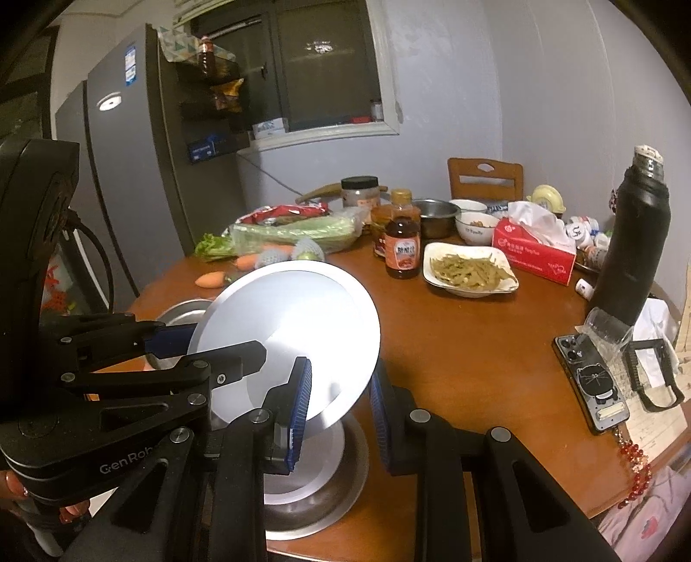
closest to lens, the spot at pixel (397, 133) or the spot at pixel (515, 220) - The spot at pixel (515, 220).
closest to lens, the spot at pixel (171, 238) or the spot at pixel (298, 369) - The spot at pixel (298, 369).
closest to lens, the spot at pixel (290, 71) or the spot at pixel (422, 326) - The spot at pixel (422, 326).
